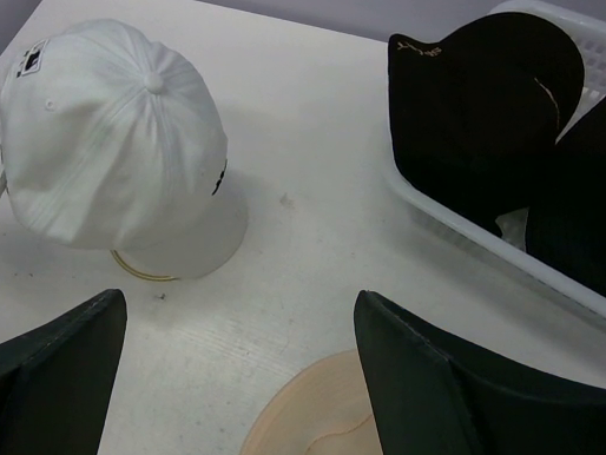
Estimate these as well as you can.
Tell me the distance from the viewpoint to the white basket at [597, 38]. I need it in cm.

43.8 cm

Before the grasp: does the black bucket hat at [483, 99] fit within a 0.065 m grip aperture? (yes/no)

no

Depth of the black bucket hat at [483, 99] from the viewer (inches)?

14.6 in

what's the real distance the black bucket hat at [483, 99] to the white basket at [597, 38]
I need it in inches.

7.0 in

